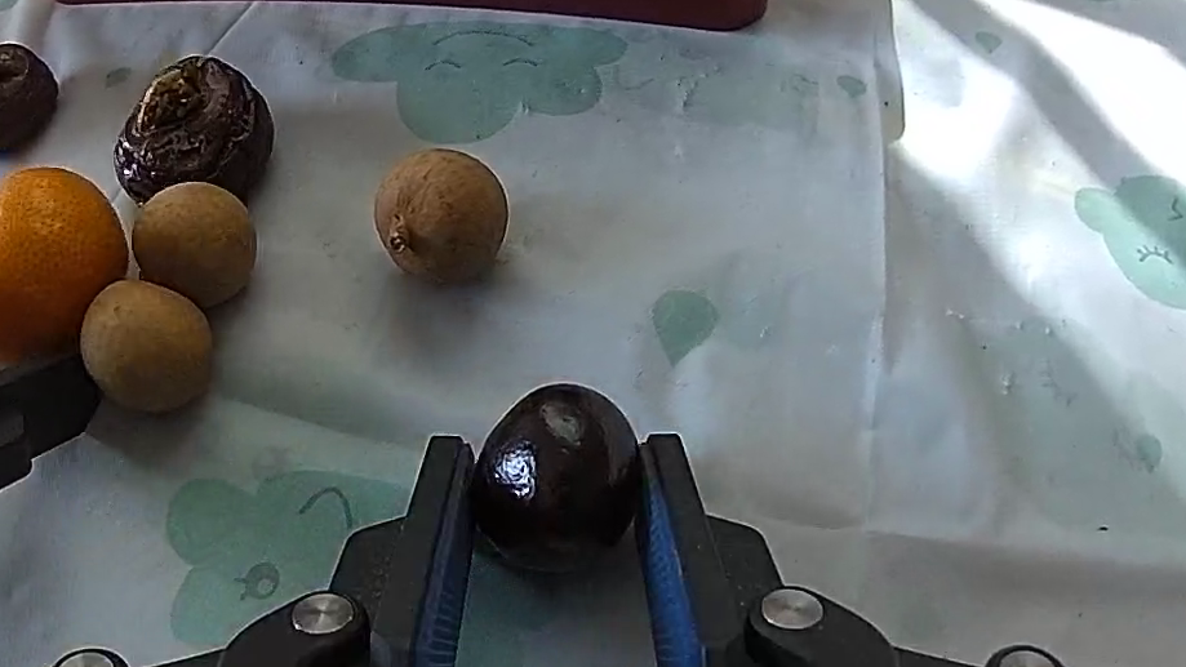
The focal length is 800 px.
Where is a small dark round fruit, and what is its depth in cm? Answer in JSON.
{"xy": [560, 463], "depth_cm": 10.8}
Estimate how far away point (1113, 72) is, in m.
0.180
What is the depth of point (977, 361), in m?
0.135
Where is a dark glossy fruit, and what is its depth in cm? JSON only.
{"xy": [203, 120], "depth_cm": 15.6}
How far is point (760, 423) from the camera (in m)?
0.132
